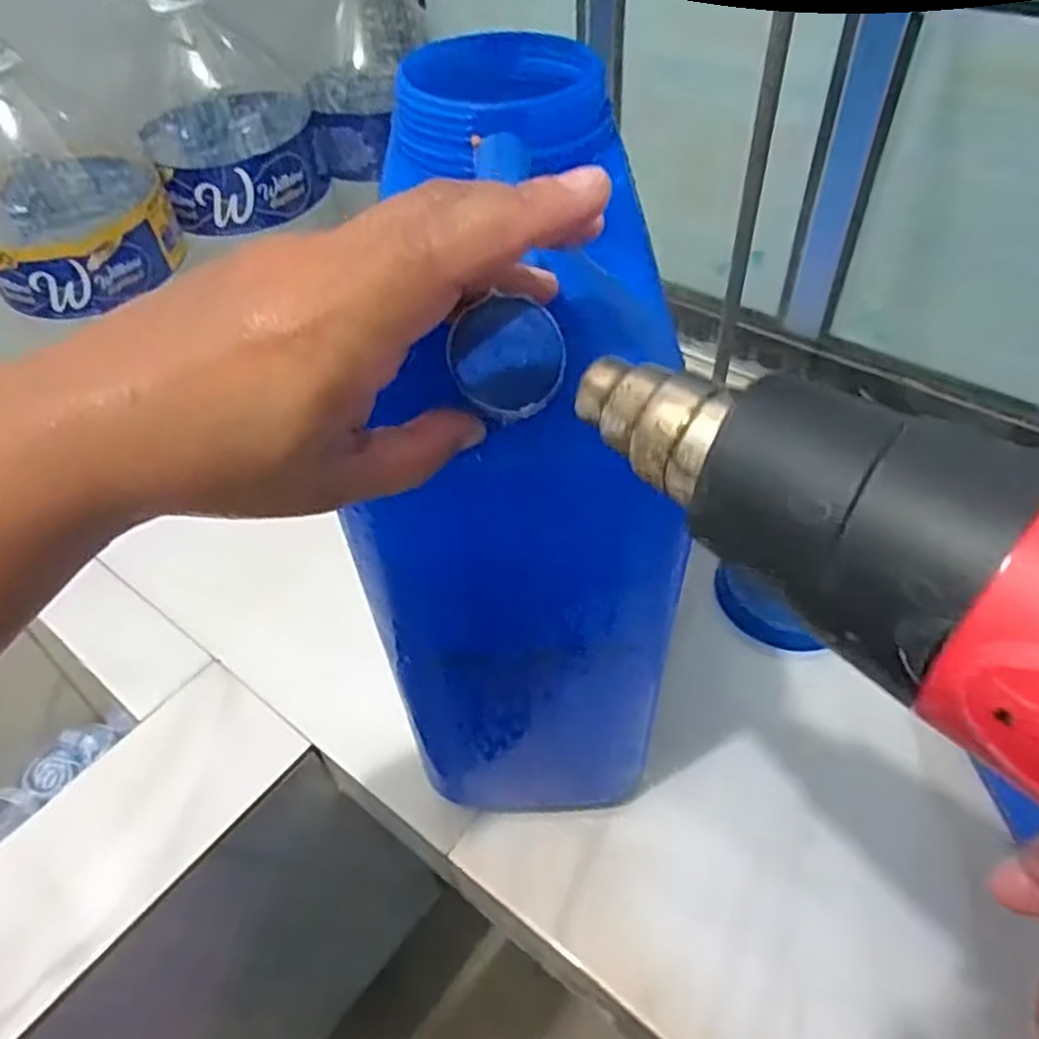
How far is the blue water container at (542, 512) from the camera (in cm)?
48.6
